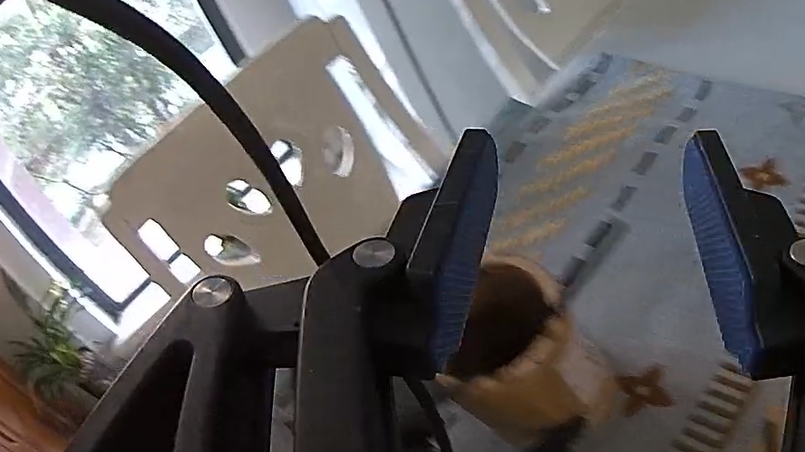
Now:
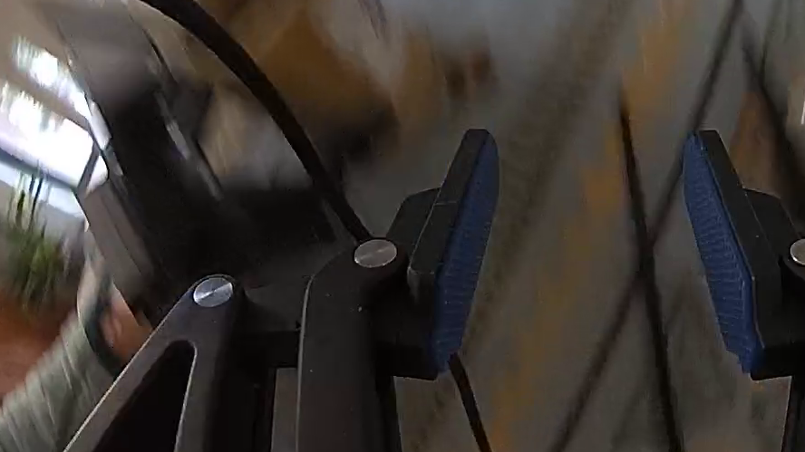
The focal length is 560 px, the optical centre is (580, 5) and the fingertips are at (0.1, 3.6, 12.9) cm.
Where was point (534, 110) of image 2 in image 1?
[696, 438]
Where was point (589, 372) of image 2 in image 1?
out of view
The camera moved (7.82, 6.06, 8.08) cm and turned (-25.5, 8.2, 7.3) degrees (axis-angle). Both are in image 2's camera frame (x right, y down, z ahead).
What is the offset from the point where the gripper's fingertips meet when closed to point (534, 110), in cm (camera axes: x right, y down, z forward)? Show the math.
Match in image 1: (696, 438)
Lens distortion: too large to triangulate
Depth by eye ≈ 29.0 cm
Right of the camera = (x − centre x) × depth / focal length = (534 − 580) × 29.0 / 560 = -2.4 cm
Down from the camera = (y − centre y) × depth / focal length = (110 − 5) × 29.0 / 560 = 5.4 cm
Offset = (right, down, depth) − fingertips = (-2.4, 5.4, 29.0) − (0.1, 3.6, 12.9) = (-2.5, 1.8, 16.1) cm
Would closing now pinch that exact spot? no
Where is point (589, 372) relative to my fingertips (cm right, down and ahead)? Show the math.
Match in image 1: out of view, so can't triangulate
Depth by eye ≈ 21.5 cm
Right of the camera ≈ 0.4 cm
Down from the camera ≈ 16.7 cm
Offset = (right, down, depth) − fingertips = (0.4, 16.7, 21.5) − (0.1, 3.6, 12.9) = (0.3, 13.1, 8.6) cm
Would closing now pinch that exact spot? no
